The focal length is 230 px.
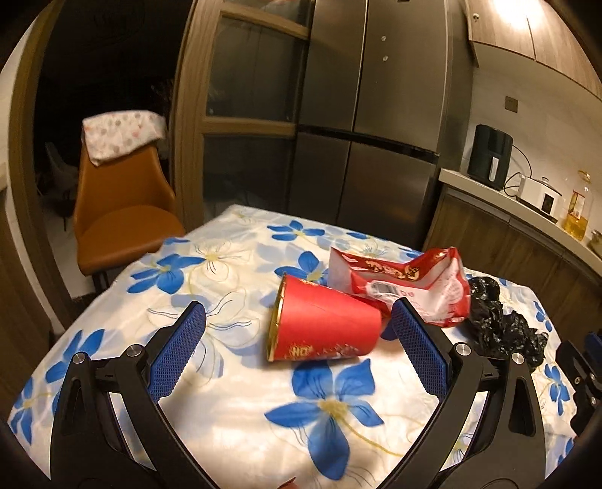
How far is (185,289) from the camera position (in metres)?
0.221

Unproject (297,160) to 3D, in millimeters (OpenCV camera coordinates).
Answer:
(-9, -410, 1139)

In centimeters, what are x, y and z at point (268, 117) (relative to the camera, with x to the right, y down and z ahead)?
(-15.5, -62.9, 106.2)

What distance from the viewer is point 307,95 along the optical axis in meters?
0.971

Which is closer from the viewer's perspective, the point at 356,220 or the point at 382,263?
the point at 382,263

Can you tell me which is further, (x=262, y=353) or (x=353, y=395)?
(x=262, y=353)

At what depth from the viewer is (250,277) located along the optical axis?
261mm

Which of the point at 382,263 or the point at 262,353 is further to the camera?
the point at 382,263

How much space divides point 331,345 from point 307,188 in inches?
40.67

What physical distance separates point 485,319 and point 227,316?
0.283 metres

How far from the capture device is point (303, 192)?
3.788ft

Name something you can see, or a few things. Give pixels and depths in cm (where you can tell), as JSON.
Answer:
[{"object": "crumpled black plastic bag", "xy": [500, 324]}, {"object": "red paper cup", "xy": [324, 325], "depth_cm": 15.5}, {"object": "table", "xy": [113, 339], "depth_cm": 14.0}, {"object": "red snack wrapper", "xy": [406, 290], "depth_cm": 18.8}]

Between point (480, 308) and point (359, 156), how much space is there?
2.583 feet

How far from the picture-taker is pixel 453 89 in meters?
0.568

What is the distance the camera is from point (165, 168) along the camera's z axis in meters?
0.882

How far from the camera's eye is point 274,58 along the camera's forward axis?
2.917 feet

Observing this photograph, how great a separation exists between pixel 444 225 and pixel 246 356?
0.895 meters

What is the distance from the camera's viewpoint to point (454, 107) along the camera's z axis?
639mm
